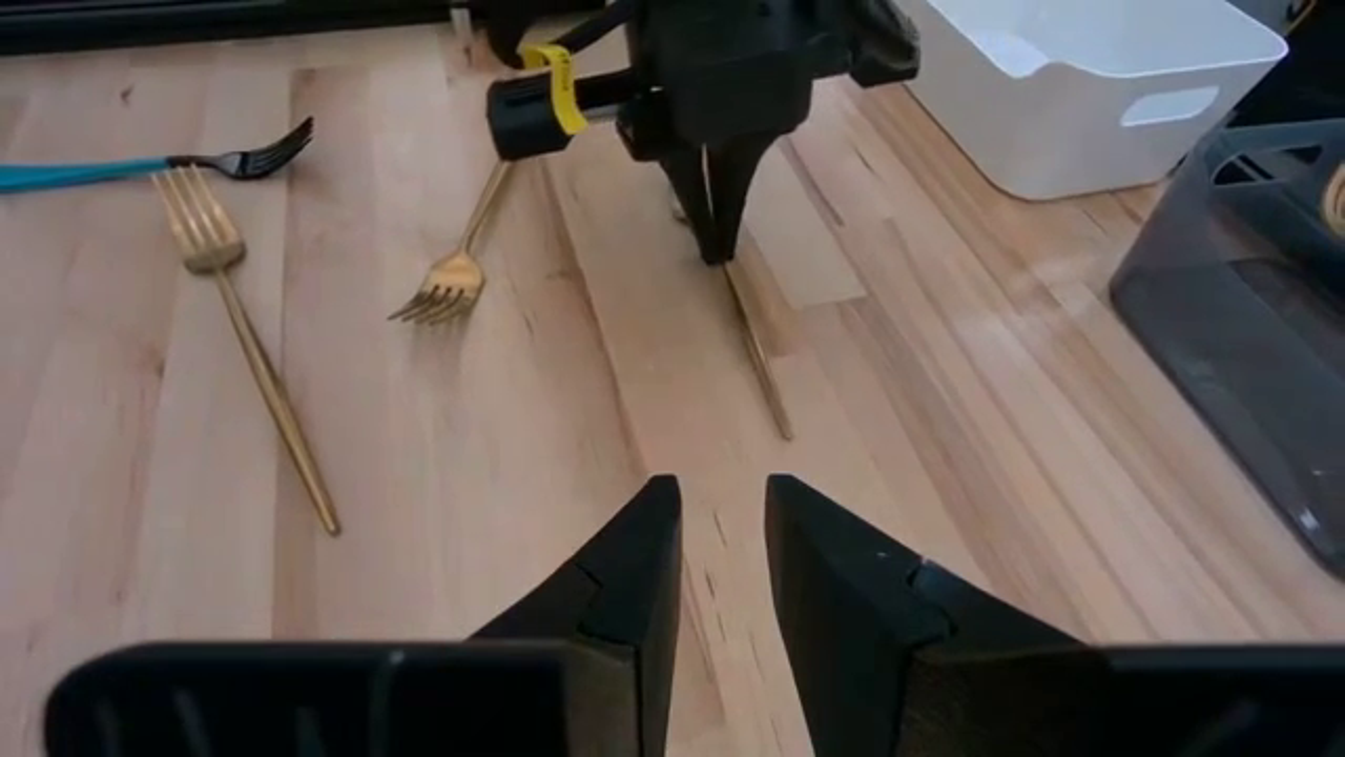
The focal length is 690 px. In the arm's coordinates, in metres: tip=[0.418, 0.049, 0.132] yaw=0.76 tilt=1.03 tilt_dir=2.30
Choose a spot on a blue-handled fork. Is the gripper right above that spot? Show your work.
Blue-handled fork: pixel (249, 165)
Spot straight below the gripper: (681, 712)
Error right in the image: about -0.229 m
Error up in the image: about 0.259 m
Image right, in the arm's axes = (cos(yaw), sin(yaw)) = (cos(0.76), sin(0.76)) = (0.725, 0.689)
Image up, in the arm's axes = (-sin(yaw), cos(yaw)) = (-0.689, 0.725)
Move = error right * image right + error up * image up = -0.229 * (0.725, 0.689) + 0.259 * (-0.689, 0.725) = (-0.344, 0.030) m
Target = tip + move = (0.418, 0.049) + (-0.344, 0.030) = (0.074, 0.079) m
Length of the move = sqrt((-0.344)^2 + 0.030^2) = 0.345 m
Lined up (within 0.02 m)? 0.345 >= 0.02, so no
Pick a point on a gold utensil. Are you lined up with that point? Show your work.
Gold utensil: pixel (207, 234)
Spot straight below the gripper: (681, 712)
Error right in the image: about -0.227 m
Error up in the image: about 0.202 m
Image right, in the arm's axes = (cos(yaw), sin(yaw)) = (cos(0.76), sin(0.76)) = (0.725, 0.689)
Image up, in the arm's axes = (-sin(yaw), cos(yaw)) = (-0.689, 0.725)
Move = error right * image right + error up * image up = -0.227 * (0.725, 0.689) + 0.202 * (-0.689, 0.725) = (-0.304, -0.010) m
Target = tip + move = (0.418, 0.049) + (-0.304, -0.010) = (0.114, 0.039) m
Length of the move = sqrt((-0.304)^2 + (-0.010)^2) = 0.304 m
Lined up (within 0.02 m)? 0.304 >= 0.02, so no
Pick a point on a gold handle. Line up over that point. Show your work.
Gold handle: pixel (267, 381)
Spot straight below the gripper: (681, 712)
Error right in the image: about -0.171 m
Error up in the image: about 0.120 m
Image right, in the arm's axes = (cos(yaw), sin(yaw)) = (cos(0.76), sin(0.76)) = (0.725, 0.689)
Image up, in the arm's axes = (-sin(yaw), cos(yaw)) = (-0.689, 0.725)
Move = error right * image right + error up * image up = -0.171 * (0.725, 0.689) + 0.120 * (-0.689, 0.725) = (-0.207, -0.031) m
Target = tip + move = (0.418, 0.049) + (-0.207, -0.031) = (0.211, 0.018) m
Length of the move = sqrt((-0.207)^2 + (-0.031)^2) = 0.209 m
Lined up before the move (within 0.02 m)? 0.209 >= 0.02, so no
